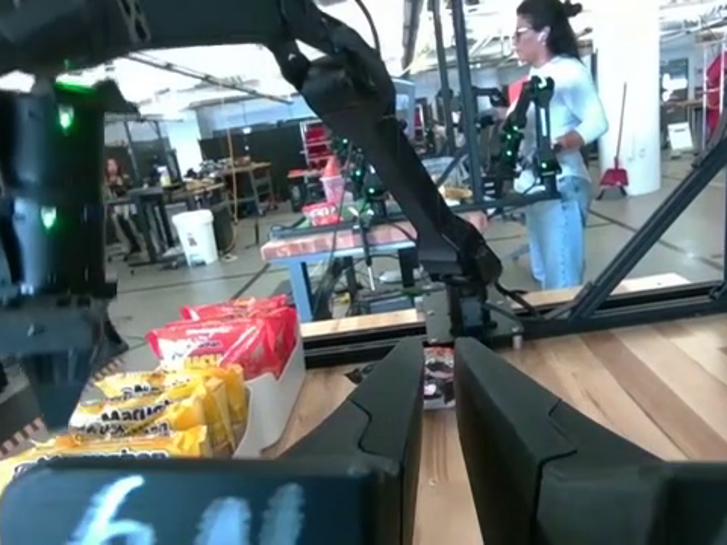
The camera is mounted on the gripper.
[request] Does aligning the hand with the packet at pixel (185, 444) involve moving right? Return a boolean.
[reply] False
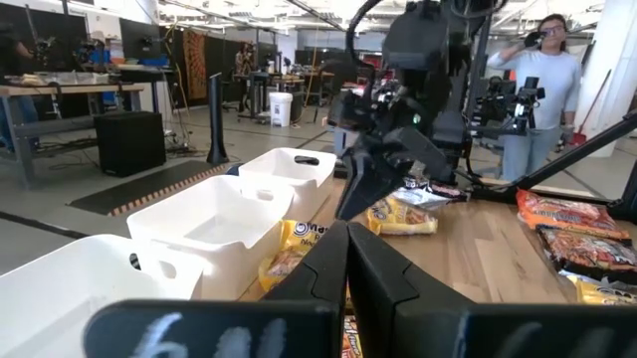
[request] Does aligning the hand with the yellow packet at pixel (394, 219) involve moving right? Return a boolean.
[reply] True
